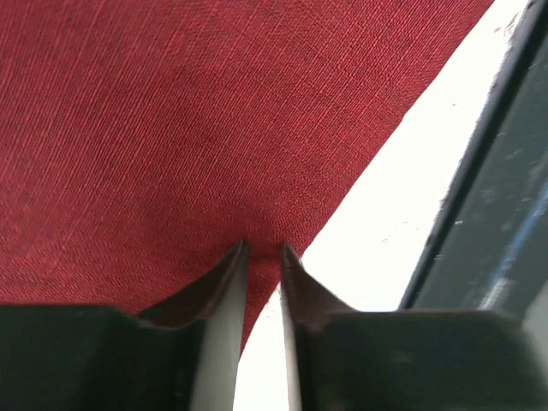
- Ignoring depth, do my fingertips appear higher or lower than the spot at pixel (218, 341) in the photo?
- In the photo, the fingertips appear higher than the spot at pixel (218, 341).
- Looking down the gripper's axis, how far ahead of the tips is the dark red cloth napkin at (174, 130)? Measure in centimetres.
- Looks like 1.3 cm.
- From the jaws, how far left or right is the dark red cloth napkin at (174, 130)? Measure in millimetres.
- From here, 28 mm left.
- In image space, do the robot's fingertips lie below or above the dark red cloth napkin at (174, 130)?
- The robot's fingertips appear below the dark red cloth napkin at (174, 130) in the image.
